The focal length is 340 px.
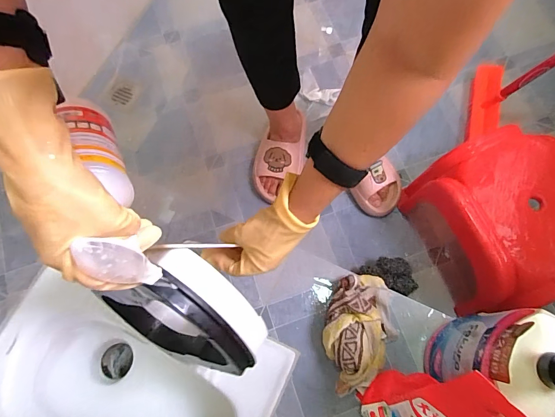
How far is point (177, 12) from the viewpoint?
1.116m

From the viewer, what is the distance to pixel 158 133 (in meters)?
0.946

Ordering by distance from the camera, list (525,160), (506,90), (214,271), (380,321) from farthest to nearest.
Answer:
(506,90) > (525,160) > (380,321) > (214,271)

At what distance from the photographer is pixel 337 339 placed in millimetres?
538

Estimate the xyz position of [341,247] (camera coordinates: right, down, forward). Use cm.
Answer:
(15.8, 9.6, 81.9)

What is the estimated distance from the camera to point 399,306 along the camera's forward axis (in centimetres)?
59.7

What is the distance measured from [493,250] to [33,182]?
637 millimetres

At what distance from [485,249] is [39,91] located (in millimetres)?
634

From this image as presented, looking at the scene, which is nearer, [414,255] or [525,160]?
[525,160]

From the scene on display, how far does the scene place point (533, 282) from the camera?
556mm

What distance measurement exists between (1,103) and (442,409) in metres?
0.492

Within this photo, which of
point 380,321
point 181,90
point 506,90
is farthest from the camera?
point 181,90

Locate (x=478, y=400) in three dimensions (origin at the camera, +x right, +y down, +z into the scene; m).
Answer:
(0.213, 0.204, 0.334)

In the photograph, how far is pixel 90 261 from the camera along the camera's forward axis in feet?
0.951

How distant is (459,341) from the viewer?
45.4 cm

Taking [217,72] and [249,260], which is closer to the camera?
[249,260]

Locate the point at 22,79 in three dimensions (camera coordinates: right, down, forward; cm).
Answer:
(-17.4, -8.7, 25.9)

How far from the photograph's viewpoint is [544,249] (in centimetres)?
55.8

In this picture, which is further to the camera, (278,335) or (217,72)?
(217,72)

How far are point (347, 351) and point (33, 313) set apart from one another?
0.566 meters

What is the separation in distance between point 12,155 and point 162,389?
675 mm

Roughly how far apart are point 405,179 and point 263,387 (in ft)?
1.931

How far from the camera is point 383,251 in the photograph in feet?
2.594
